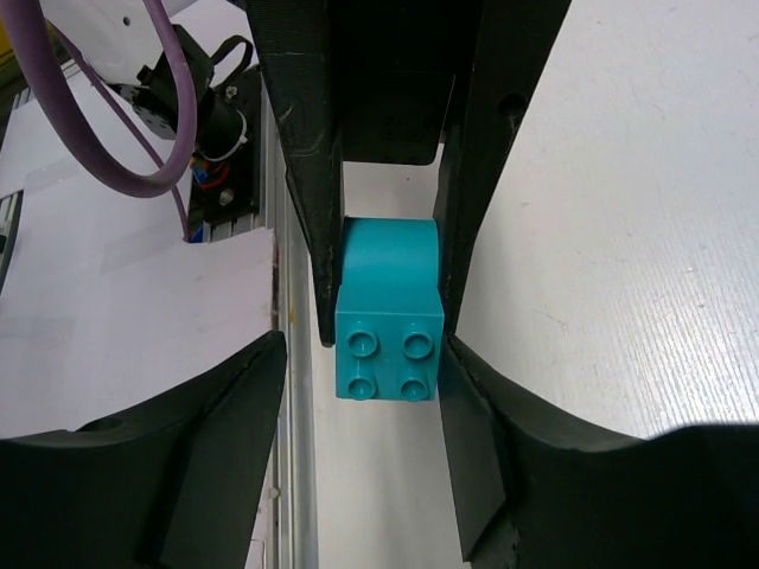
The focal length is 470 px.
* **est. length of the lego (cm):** 6.0
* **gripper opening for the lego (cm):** 3.1
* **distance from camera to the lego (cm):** 13.4
